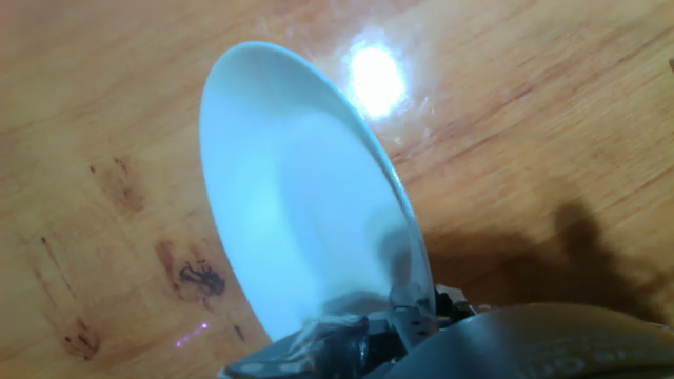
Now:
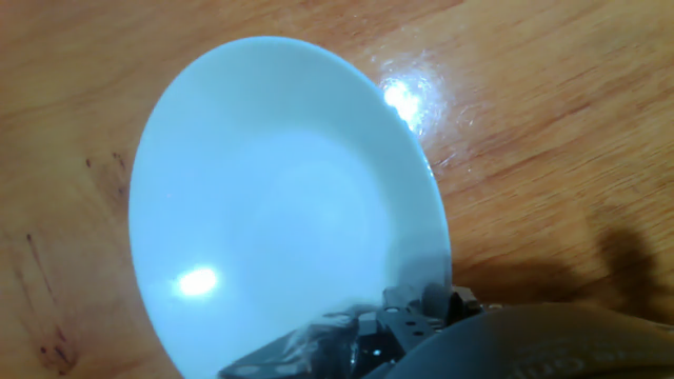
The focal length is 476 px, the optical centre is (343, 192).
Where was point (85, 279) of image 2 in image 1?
[100, 273]
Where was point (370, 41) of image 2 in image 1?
[339, 44]
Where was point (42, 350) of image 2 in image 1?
[67, 339]
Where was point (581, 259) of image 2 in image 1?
[532, 222]
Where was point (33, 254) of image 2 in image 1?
[49, 255]
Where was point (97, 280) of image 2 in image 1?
[111, 273]
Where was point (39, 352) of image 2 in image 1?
[64, 341]
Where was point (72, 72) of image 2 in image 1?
[68, 87]
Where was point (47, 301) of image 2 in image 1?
[67, 296]
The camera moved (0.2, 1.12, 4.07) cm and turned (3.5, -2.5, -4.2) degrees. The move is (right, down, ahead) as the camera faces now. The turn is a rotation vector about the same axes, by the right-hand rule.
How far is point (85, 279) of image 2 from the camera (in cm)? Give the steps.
In image 1: (100, 273)
Lens distortion: small
With the camera's turn undone = (100, 273) rotated by (-3.5, 2.5, 4.2) degrees = (117, 284)
Parallax in x = 117 − 85 = 32 px
Pixels from centre = 117 − 343 = -226 px
Depth = (focal length × move right − pixels from centre × move ahead) ÷ parallax = (476 × 0.2 − (-226) × 4.07) ÷ 32 = (95.2 − (-919.82)) ÷ 32 = 1015.02 ÷ 32 = 31.7 cm
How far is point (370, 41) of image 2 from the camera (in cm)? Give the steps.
In image 1: (339, 44)
Lens distortion: small
With the camera's turn undone = (339, 44) rotated by (-3.5, 2.5, 4.2) degrees = (369, 76)
Parallax in y = 76 − 41 = 35 px
Pixels from centre = 76 − 192 = -116 px
Depth = (focal length × move down − pixels from centre × move ahead) ÷ parallax = (476 × 1.12 − (-116) × 4.07) ÷ 35 = (533.12 − (-472.12)) ÷ 35 = 1005.24 ÷ 35 = 28.7 cm
